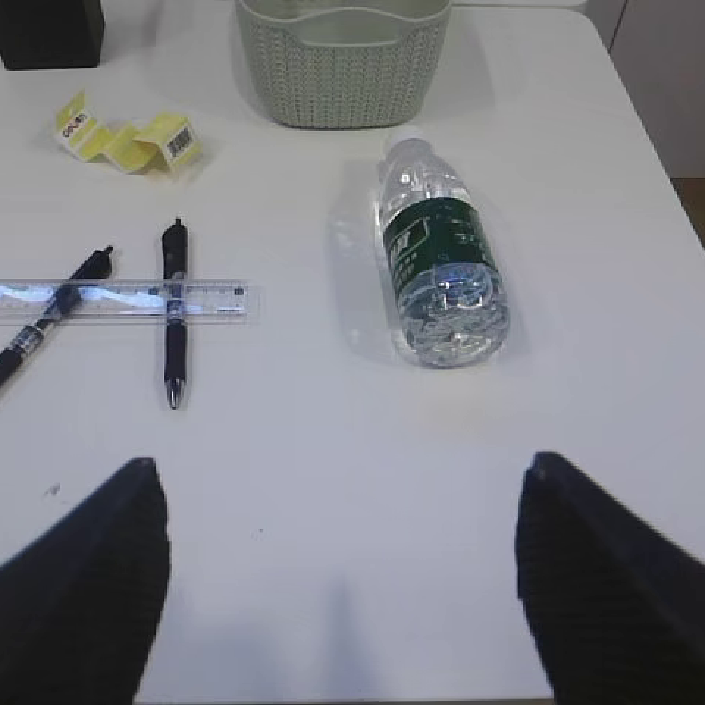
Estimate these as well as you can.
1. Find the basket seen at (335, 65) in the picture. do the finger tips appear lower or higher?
In the picture, the finger tips appear lower than the basket seen at (335, 65).
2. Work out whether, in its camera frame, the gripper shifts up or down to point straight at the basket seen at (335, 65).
To face the basket seen at (335, 65) head-on, the arm should shift in its camera frame up.
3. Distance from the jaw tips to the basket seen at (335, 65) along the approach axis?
Along the tool axis, the basket seen at (335, 65) sits beyond the tool tip by 43.0 cm.
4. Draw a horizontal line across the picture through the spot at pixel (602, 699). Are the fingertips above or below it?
In the picture, the fingertips are above the spot at pixel (602, 699).
